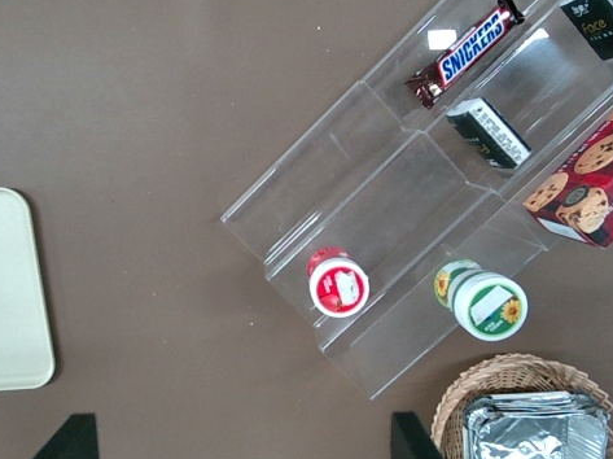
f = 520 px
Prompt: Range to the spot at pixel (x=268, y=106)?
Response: 0.597 metres

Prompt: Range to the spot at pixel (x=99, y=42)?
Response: 0.580 metres

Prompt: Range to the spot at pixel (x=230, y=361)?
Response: 0.642 metres

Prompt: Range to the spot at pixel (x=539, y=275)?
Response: 0.636 metres

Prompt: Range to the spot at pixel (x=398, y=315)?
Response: 0.601 metres

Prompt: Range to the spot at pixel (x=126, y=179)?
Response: 0.606 metres

